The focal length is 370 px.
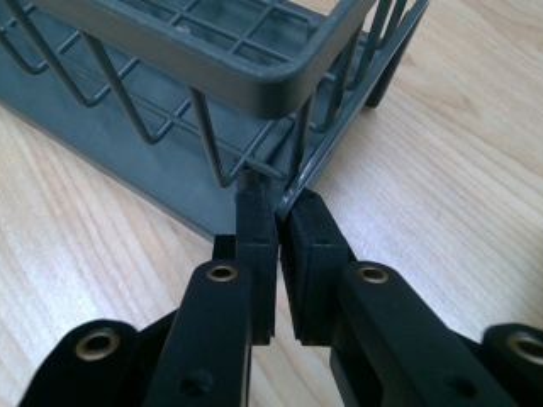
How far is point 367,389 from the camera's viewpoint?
65 mm

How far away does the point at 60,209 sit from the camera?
0.150 meters

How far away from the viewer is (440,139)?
0.166 meters

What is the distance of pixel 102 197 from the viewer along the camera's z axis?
0.500 feet

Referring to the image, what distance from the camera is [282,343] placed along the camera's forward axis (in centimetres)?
13.2

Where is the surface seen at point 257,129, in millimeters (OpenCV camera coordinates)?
(-6, -27, 136)

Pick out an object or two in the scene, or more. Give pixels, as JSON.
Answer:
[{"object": "basket", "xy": [167, 102]}]

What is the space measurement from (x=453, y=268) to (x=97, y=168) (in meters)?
0.150

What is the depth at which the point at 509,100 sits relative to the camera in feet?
0.574

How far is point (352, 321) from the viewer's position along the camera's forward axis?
6.8cm

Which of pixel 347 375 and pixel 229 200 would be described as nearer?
pixel 347 375

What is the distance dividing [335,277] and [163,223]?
0.300 ft

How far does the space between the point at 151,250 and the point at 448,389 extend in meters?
0.119

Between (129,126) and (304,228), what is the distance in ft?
0.314

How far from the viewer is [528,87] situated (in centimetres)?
17.8

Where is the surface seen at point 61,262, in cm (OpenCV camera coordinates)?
(-8.4, 2.3, 14.1)
